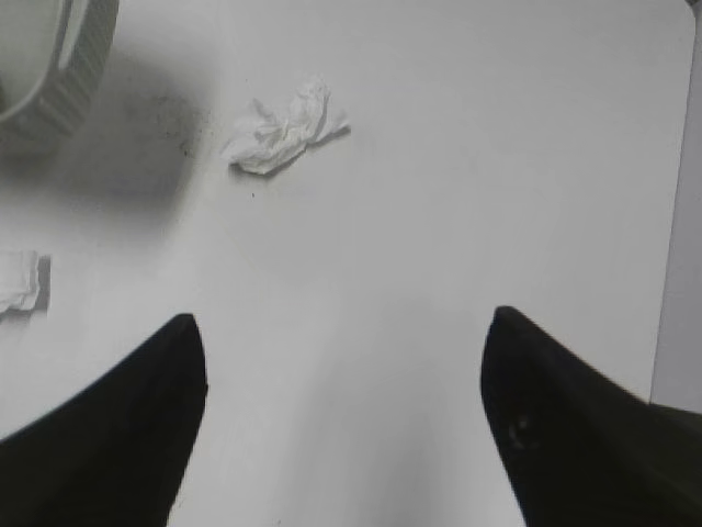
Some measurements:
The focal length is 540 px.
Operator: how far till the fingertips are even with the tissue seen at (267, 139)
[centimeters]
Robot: 27.9 cm
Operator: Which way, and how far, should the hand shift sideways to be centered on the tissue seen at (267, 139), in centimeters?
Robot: 5.2 cm to the left
